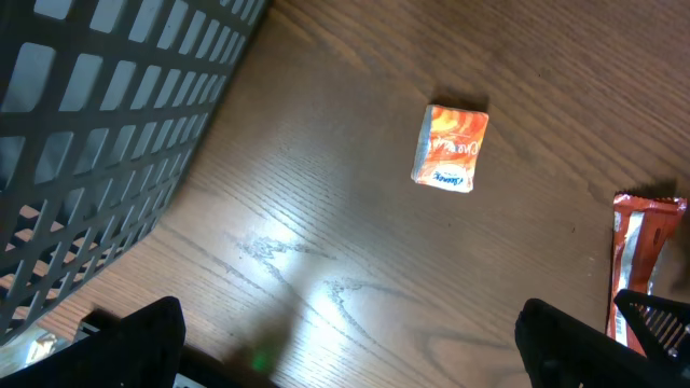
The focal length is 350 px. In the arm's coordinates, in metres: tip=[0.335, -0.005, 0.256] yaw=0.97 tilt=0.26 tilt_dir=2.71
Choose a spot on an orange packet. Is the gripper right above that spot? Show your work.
Orange packet: pixel (454, 127)
Where the gripper would land: (358, 174)
Gap right in the image ≈ 0.085 m
Gap up in the image ≈ 0.047 m
Image right, in the arm's axes = (cos(yaw), sin(yaw)) = (cos(0.97), sin(0.97)) = (0.565, 0.825)
Image up, in the arm's axes = (-sin(yaw), cos(yaw)) = (-0.825, 0.565)
Move = gap right · image right + gap up · image up = 0.085 · (0.565, 0.825) + 0.047 · (-0.825, 0.565) = (0.009, 0.097) m
Goal = tip + move = (0.335, -0.005) + (0.009, 0.097) = (0.344, 0.092) m
Length of the move = √(0.009² + 0.097²) = 0.097 m
Lined up (within 0.02 m)? 0.097 ≥ 0.02, so no
